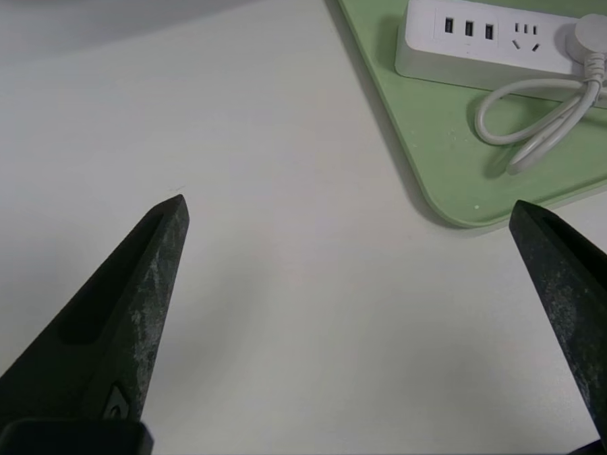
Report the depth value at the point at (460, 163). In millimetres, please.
297 millimetres
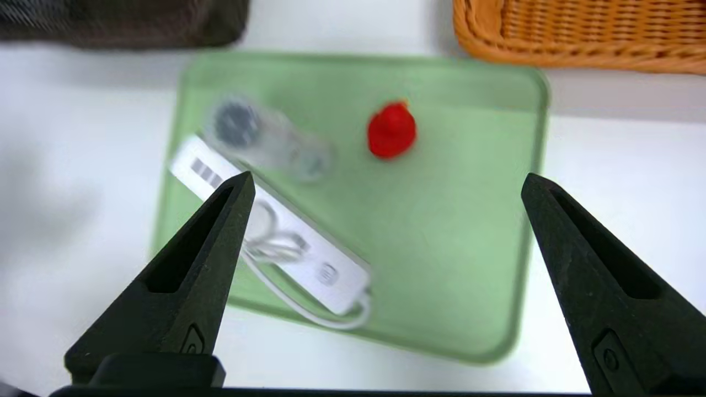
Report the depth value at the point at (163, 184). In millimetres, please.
413 millimetres
